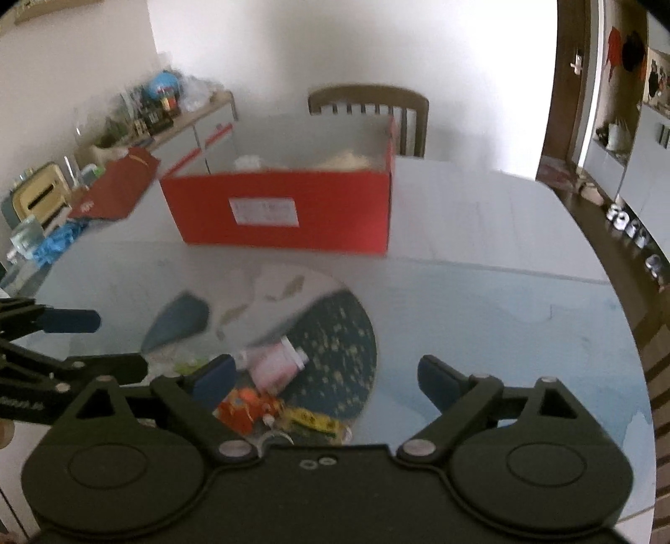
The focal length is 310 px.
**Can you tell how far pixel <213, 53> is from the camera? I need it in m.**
0.958

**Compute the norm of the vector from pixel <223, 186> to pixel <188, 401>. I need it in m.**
0.297

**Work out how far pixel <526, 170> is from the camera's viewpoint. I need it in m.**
1.055

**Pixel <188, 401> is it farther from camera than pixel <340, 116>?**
No

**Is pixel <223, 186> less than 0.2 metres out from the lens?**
No

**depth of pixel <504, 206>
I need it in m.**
0.413

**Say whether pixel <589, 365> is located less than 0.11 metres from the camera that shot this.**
No

